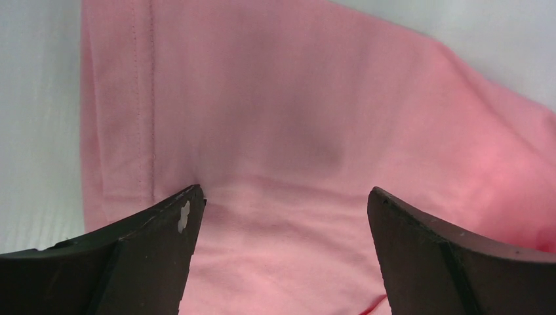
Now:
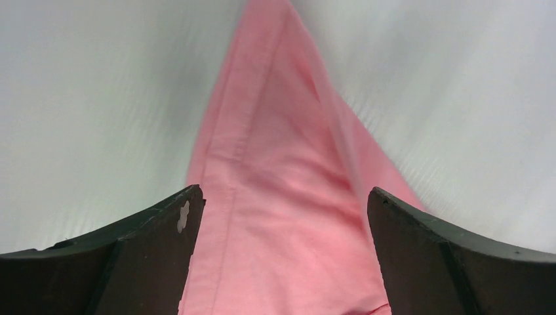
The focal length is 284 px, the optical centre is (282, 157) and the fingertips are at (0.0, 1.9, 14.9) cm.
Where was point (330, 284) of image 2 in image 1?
[293, 306]
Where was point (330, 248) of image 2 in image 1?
[288, 270]
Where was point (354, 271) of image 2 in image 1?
[321, 287]
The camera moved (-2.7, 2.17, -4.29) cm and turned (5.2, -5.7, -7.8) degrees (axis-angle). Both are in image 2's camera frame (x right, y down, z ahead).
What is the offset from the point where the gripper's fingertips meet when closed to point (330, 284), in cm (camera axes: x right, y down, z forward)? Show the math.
In image 1: (293, 306)
Lens distortion: small
Corrected for the turn = (293, 306) rotated by (-5.2, 5.7, 7.8) degrees = (299, 344)
Shift in y = 344 - 284 = 60 px
Pixels from centre = 344 - 157 = 187 px
Depth = (focal length * move down - pixels from centre * move ahead) / shift = (284 * 2.17 - 187 * (-4.29)) / 60 = (616.28 - (-802.23)) / 60 = 1418.51 / 60 = 23.6 cm
Right of the camera = (x - centre x) * depth / focal length = (330 - 282) * 23.6 / 284 = 4.0 cm
Down from the camera = (y - centre y) * depth / focal length = (284 - 157) * 23.6 / 284 = 10.6 cm
Offset = (right, down, depth) - fingertips = (4.0, 10.6, 23.6) - (0.0, 1.9, 14.9) = (4.0, 8.7, 8.7) cm
Between the fingers? no
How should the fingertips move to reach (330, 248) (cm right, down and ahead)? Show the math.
In image 1: (288, 270)
Lens distortion: small
Corrected for the turn = (288, 270) rotated by (-5.2, 5.7, 7.8) degrees = (299, 303)
Shift in y = 303 - 248 = 55 px
Pixels from centre = 303 - 157 = 146 px
Depth = (focal length * move down - pixels from centre * move ahead) / shift = (284 * 2.17 - 146 * (-4.29)) / 55 = (616.28 - (-626.34)) / 55 = 1242.62 / 55 = 22.6 cm
Right of the camera = (x - centre x) * depth / focal length = (330 - 282) * 22.6 / 284 = 3.8 cm
Down from the camera = (y - centre y) * depth / focal length = (248 - 157) * 22.6 / 284 = 7.2 cm
Offset = (right, down, depth) - fingertips = (3.8, 7.2, 22.6) - (0.0, 1.9, 14.9) = (3.8, 5.3, 7.7) cm
Between the fingers? no
